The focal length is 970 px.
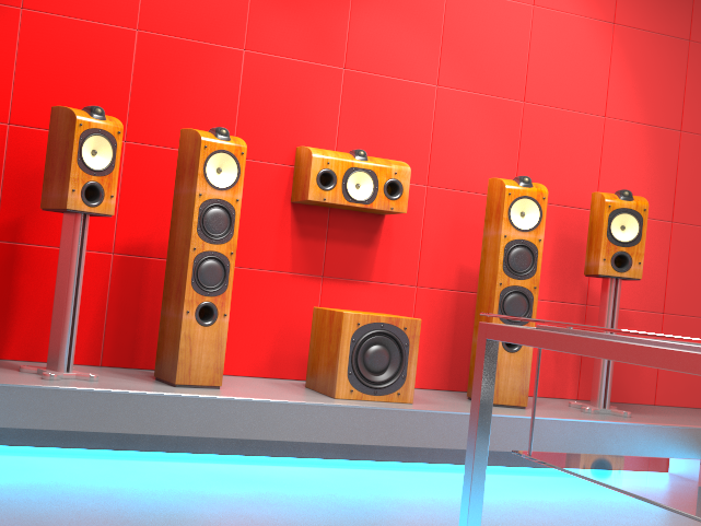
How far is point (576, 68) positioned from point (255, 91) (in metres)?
1.77

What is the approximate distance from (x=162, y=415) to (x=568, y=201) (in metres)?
2.59

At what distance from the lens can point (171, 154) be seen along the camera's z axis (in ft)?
14.1

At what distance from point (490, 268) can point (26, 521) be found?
2.55 m

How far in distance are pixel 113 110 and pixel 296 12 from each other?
1.00 meters

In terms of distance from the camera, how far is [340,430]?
12.5 feet

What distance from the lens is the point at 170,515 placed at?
9.10ft

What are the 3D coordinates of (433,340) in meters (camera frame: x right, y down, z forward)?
(0.41, 0.39, 4.85)

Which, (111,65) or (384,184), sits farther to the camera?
(384,184)

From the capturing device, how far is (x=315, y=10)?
457 cm

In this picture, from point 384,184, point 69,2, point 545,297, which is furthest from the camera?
point 545,297

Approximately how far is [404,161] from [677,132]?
5.45ft

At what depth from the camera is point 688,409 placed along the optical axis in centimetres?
537

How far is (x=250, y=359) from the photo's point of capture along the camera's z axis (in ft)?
14.7

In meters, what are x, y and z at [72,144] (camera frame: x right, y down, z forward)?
(-1.04, -0.44, 3.58)

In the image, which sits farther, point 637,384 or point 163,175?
point 637,384

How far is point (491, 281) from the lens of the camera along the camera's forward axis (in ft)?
14.6

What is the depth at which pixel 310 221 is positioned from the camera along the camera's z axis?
4582 millimetres

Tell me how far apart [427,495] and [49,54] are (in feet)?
7.91

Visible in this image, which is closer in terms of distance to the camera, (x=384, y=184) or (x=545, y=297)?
(x=384, y=184)

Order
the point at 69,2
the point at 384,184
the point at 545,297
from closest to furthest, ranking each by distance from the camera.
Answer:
the point at 69,2 < the point at 384,184 < the point at 545,297

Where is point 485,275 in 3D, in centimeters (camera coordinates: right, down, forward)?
(62, 6, 454)

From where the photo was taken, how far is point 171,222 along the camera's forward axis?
397cm
